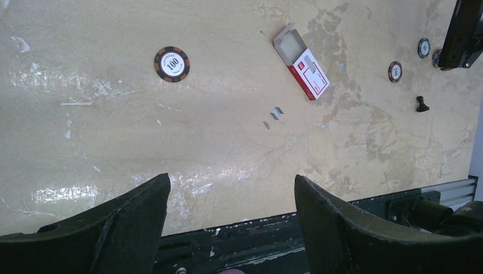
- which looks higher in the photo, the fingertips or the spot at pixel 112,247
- the fingertips
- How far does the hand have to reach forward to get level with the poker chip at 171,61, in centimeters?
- 17 cm
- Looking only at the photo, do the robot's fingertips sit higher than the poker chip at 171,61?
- no
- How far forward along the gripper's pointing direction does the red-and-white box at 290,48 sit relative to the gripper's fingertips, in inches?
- 10 in
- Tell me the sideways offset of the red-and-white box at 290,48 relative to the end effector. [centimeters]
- right: 7 cm
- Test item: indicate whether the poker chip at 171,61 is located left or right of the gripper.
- left
